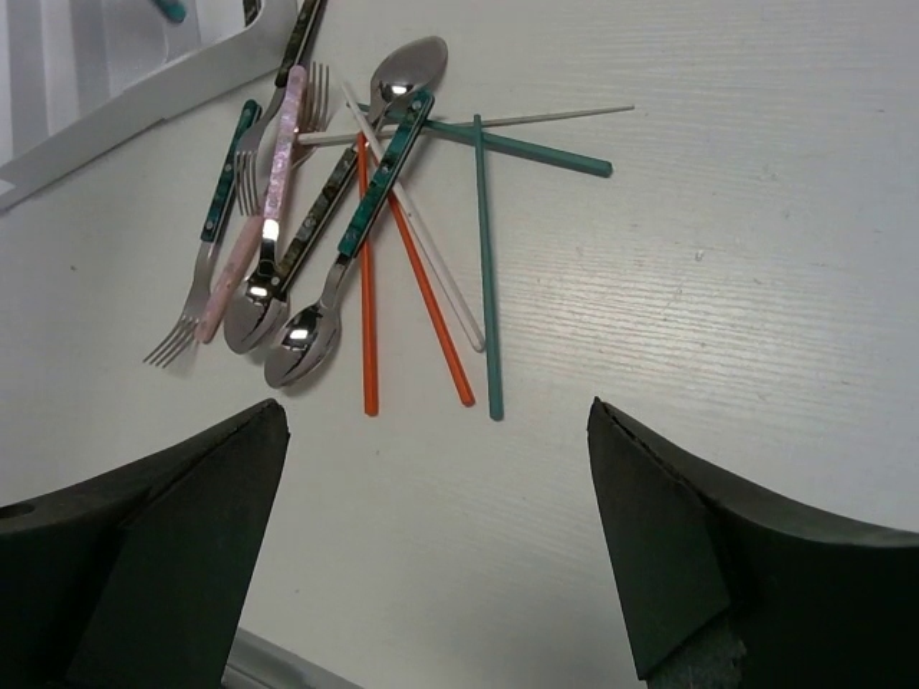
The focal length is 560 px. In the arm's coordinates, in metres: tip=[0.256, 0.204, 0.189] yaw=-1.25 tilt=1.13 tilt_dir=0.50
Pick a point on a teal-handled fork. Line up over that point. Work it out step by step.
Teal-handled fork: at (216, 216)
Going straight down, the gripper lands at: (562, 446)
Offset right in the image ~ -0.248 m
Offset up in the image ~ 0.169 m
Image right, in the arm's axes = (cos(yaw), sin(yaw)) = (cos(-1.25), sin(-1.25)) = (0.315, -0.949)
Image up, in the arm's axes = (-sin(yaw), cos(yaw)) = (0.949, 0.315)
Move = offset right * image right + offset up * image up = -0.248 * (0.315, -0.949) + 0.169 * (0.949, 0.315) = (0.082, 0.289) m
New position = tip + move = (0.256, 0.204) + (0.082, 0.289) = (0.338, 0.493) m
Distance to move = sqrt(0.082**2 + 0.289**2) = 0.300 m
Lined up before the move (within 0.02 m)? 0.300 >= 0.02, so no
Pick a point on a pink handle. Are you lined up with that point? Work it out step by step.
Pink handle: at (276, 165)
Going straight down, the gripper lands at: (562, 446)
Offset right in the image ~ -0.190 m
Offset up in the image ~ 0.195 m
Image right, in the arm's axes = (cos(yaw), sin(yaw)) = (cos(-1.25), sin(-1.25)) = (0.315, -0.949)
Image up, in the arm's axes = (-sin(yaw), cos(yaw)) = (0.949, 0.315)
Move = offset right * image right + offset up * image up = -0.190 * (0.315, -0.949) + 0.195 * (0.949, 0.315) = (0.125, 0.242) m
New position = tip + move = (0.256, 0.204) + (0.125, 0.242) = (0.381, 0.446) m
Distance to move = sqrt(0.125**2 + 0.242**2) = 0.272 m
Lined up (within 0.02 m)? 0.272 >= 0.02, so no
